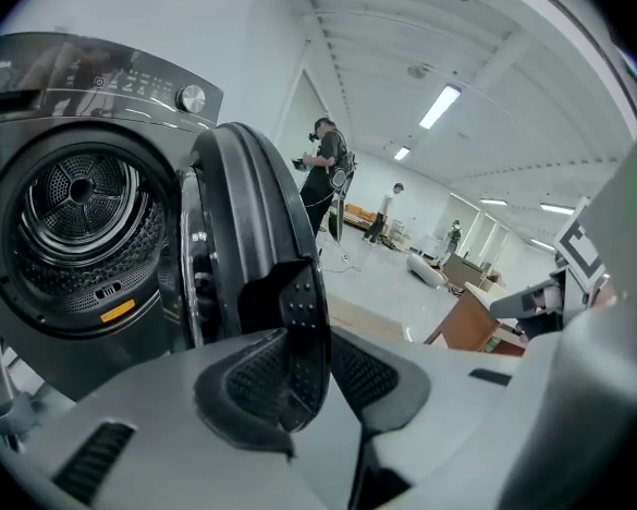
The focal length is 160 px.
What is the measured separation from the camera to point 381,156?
490.0 centimetres

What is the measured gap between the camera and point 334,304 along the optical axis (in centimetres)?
130.9

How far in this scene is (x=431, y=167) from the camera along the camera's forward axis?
4.109m

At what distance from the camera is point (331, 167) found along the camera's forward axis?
130.2 cm

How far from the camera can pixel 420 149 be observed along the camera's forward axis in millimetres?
3400

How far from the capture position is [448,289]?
325.7cm

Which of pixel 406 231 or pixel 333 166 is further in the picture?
pixel 406 231

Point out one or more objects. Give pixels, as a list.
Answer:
- washing machine [69,222]

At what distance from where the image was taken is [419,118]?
2.206 metres

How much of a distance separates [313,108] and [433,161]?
141.09 inches

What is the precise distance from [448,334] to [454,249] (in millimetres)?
4623

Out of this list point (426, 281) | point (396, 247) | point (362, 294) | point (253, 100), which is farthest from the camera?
point (396, 247)

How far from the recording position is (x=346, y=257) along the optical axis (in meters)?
2.738

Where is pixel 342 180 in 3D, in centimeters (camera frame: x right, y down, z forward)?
(21.5, -64.9, 134.6)

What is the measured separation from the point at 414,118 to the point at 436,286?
325.3 cm

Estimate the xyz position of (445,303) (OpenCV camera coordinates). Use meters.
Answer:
(2.266, 0.867, 2.482)

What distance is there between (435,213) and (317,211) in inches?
214.44

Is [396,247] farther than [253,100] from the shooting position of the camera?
Yes
